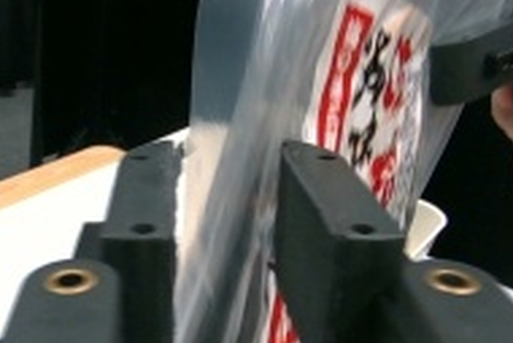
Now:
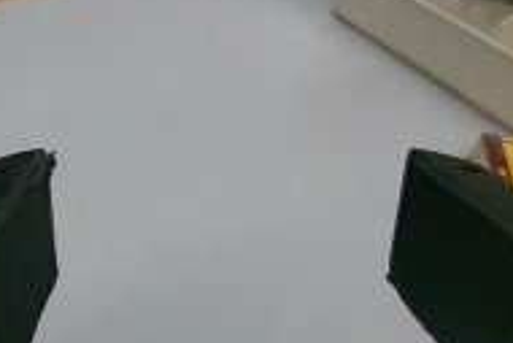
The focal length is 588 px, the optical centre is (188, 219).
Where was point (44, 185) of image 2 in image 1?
on the gripper
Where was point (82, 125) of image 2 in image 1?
out of view
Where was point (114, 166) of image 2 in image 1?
out of view
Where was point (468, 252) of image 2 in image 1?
on the gripper
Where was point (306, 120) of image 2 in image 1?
out of view
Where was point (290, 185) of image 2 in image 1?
out of view
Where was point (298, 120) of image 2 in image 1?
out of view
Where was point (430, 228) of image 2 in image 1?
on the gripper
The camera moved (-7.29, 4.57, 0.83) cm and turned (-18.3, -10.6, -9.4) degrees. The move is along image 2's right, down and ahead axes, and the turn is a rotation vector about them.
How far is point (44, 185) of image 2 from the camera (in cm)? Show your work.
Match in image 1: it moves with the camera, so can't triangulate
Depth ≈ 9.7 cm
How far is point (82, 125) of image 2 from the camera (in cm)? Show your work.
Match in image 1: out of view, so can't triangulate
Depth ≈ 35.5 cm
